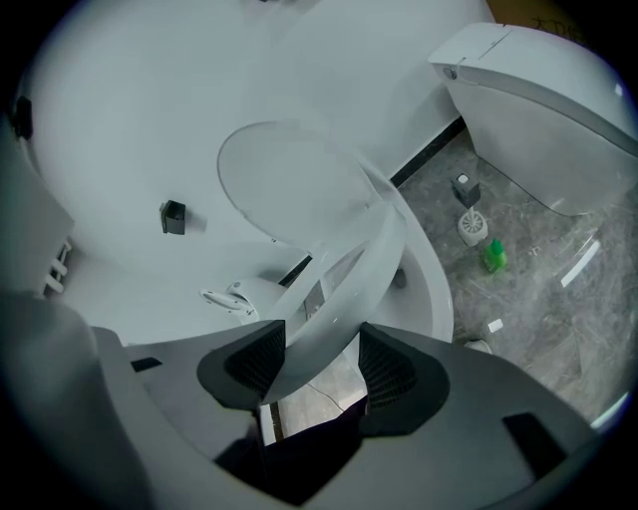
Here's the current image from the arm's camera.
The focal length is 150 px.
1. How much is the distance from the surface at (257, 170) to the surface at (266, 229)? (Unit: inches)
I get 7.7 inches.
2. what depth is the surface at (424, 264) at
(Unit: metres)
0.287 metres or so.
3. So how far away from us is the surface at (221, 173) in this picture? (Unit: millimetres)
Close to 351 millimetres.
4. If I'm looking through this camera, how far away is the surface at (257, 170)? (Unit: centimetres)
It's about 35.5 centimetres away.
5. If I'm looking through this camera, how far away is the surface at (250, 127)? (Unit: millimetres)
Somewhere near 274 millimetres.
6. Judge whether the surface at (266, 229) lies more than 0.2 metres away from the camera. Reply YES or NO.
YES
